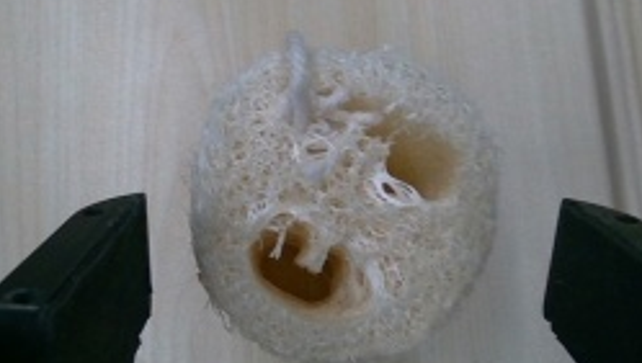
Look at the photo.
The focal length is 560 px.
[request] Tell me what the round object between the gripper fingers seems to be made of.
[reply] It seems to be made of dried, tangled plant fibers.
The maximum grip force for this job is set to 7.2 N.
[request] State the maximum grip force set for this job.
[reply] The maximum grip force is set to 7.2 N.
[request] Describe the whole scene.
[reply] A pale, fibrous loofah with deep holes in its end sits on a light surface with a wood-like grain. A short white cord lies across its top edge. Two dark gripper fingers are visible, one on each side of the view.
[request] Compare point <269, 150> with point <372, 32>: which one is closer to the camera?
[reply] Point <269, 150>
[request] Can you tell how far the loofah seen at <341, 217> is from the camera (centimeters)? A rough figure will do.
[reply] ~10 centimeters
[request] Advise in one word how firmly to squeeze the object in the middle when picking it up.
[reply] Gently
[request] When you look at this picture and think about how far things are from the camera, which would you say is nearer, point <45, 315> or point <336, 155>?
[reply] Point <45, 315>
